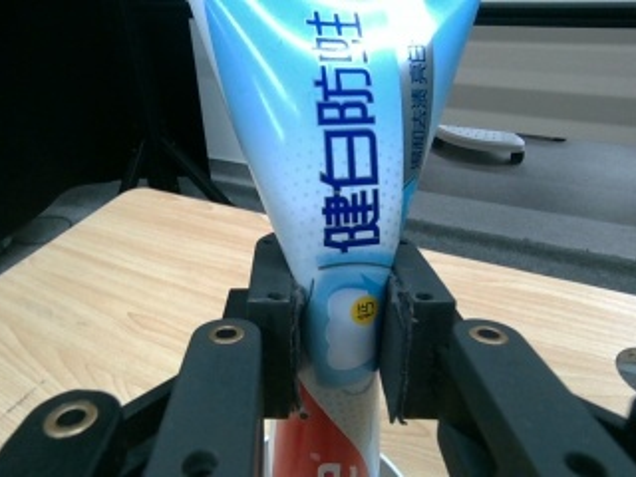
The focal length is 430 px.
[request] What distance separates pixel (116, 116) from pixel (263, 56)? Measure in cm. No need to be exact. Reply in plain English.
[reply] About 158 cm, straight-line.
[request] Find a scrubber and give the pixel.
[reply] There isn't a scrubber in this view.
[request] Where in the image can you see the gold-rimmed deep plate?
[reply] This image doesn't seem to have a gold-rimmed deep plate in it.
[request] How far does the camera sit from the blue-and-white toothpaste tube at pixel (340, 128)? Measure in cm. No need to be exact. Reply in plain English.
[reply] The blue-and-white toothpaste tube at pixel (340, 128) sits about 8 cm away.
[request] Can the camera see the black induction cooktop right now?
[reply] no
